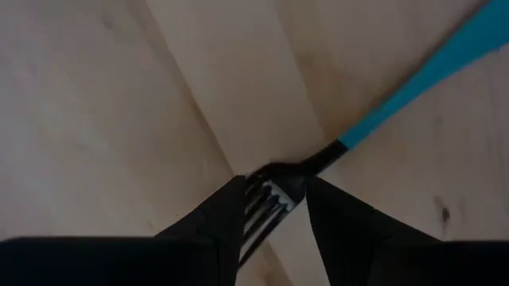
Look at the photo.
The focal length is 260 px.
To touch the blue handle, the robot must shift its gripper 9 cm right, 6 cm up and 3 cm forward.
